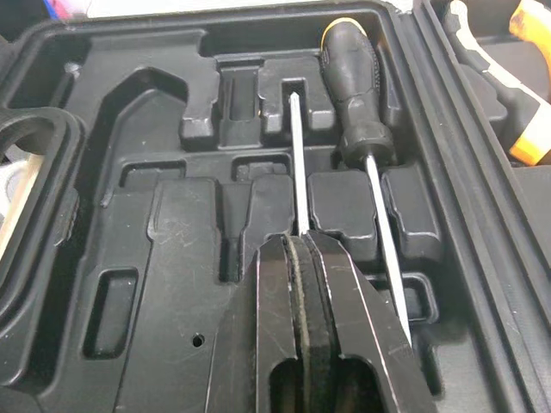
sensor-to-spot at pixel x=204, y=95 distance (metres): 0.155
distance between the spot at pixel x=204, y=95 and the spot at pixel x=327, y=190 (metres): 0.076
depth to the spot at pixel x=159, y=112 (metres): 0.166
